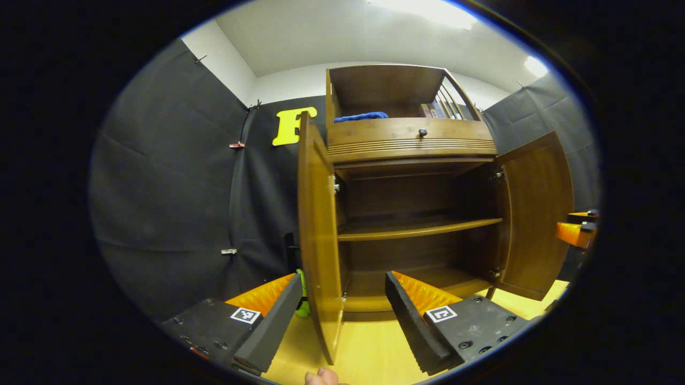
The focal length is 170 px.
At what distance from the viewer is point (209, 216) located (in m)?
0.661

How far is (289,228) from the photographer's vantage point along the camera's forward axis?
933mm

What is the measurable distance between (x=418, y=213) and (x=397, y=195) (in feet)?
0.487

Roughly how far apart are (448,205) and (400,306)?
83.3 centimetres

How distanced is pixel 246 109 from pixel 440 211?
1504 mm

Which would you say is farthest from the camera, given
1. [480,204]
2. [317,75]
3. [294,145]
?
[317,75]

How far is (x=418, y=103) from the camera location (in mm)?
820

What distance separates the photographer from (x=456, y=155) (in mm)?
429

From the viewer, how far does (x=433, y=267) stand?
72.8 cm

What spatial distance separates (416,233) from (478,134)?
0.438 metres

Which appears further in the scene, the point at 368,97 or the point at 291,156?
the point at 291,156

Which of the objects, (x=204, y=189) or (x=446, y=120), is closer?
(x=446, y=120)

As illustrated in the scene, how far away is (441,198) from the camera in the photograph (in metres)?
0.763

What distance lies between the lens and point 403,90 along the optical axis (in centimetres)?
71.5

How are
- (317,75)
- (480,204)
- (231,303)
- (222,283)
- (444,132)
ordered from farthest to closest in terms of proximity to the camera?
(317,75) → (222,283) → (480,204) → (444,132) → (231,303)

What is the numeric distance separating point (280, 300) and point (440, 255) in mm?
899

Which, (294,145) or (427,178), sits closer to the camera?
(427,178)

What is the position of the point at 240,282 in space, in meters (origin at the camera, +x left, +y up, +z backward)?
(0.619, -0.604, -0.783)

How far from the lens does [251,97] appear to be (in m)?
1.407

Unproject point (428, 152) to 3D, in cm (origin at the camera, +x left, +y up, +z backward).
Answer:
(-25.3, 14.2, -43.8)

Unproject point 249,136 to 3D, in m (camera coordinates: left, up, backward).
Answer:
(0.637, 0.460, -0.988)

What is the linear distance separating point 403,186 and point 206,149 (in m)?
1.033

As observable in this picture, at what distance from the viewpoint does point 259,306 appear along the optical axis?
7.9cm
